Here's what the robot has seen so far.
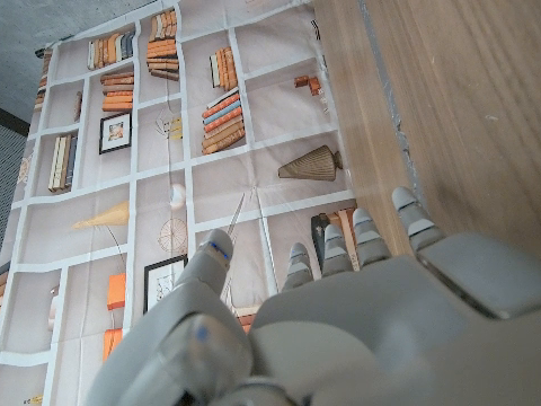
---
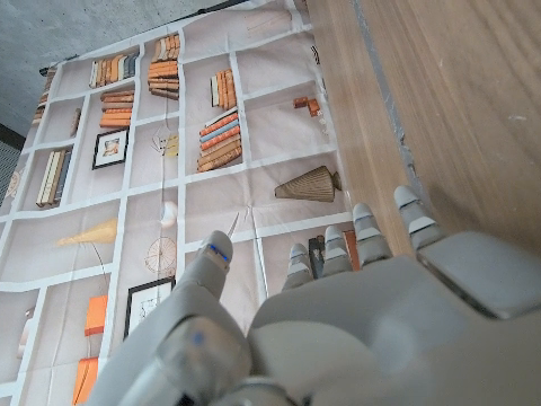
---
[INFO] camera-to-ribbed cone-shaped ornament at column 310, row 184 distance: 493 millimetres
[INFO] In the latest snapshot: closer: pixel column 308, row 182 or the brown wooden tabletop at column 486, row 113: The brown wooden tabletop at column 486, row 113
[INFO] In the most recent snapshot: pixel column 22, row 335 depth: 484 millimetres
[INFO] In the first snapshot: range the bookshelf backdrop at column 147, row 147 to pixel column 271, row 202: 337 millimetres
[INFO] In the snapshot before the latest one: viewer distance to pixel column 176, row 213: 541 millimetres
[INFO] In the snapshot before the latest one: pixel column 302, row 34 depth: 627 millimetres
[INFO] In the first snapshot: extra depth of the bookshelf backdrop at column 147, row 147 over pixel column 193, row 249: 116 millimetres
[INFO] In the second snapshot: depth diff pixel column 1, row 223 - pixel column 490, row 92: 502 millimetres
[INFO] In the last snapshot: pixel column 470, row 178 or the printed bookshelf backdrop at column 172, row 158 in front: Pixel column 470, row 178
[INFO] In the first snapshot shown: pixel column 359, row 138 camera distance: 380 millimetres
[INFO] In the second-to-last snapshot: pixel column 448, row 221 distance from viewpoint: 178 millimetres
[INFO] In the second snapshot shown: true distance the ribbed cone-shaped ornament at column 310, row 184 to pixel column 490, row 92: 375 millimetres
